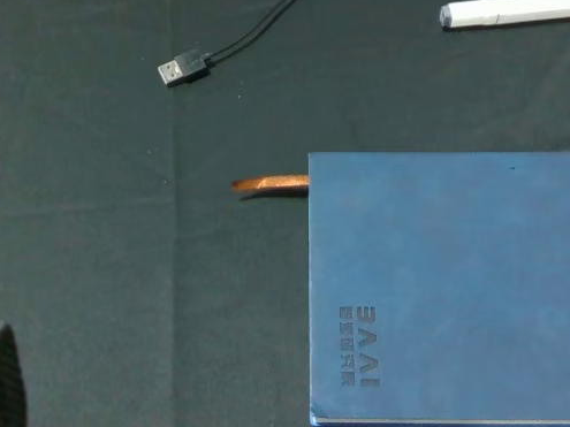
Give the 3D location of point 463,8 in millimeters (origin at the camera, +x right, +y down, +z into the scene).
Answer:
(120, -137, 468)

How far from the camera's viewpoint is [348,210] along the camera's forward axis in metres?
0.391

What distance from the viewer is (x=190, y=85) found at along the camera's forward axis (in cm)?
46.0

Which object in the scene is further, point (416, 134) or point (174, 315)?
point (416, 134)

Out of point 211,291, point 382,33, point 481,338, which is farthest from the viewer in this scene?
point 382,33

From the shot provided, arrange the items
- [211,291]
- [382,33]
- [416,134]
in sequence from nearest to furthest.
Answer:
[211,291]
[416,134]
[382,33]

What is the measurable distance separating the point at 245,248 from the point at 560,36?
26.2cm

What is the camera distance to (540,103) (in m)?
0.443

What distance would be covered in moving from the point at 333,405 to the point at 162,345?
0.307 ft

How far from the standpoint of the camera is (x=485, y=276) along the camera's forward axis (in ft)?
1.205

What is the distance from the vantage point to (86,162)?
16.88 inches

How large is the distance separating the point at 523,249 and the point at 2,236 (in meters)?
0.290

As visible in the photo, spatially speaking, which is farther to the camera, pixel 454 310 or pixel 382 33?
pixel 382 33

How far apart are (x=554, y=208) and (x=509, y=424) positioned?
12.3cm

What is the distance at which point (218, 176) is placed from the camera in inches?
16.57

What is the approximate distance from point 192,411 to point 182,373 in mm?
20

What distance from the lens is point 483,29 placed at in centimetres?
47.8

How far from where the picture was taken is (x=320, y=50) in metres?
0.473

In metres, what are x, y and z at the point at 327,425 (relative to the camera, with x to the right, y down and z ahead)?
(0.020, 0.100, 0.336)

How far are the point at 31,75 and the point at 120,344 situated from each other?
0.683 feet

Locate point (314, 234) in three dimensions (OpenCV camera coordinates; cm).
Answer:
(1.6, 1.1, 38.4)

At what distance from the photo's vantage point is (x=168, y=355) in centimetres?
36.2

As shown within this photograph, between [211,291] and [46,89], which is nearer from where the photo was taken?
[211,291]
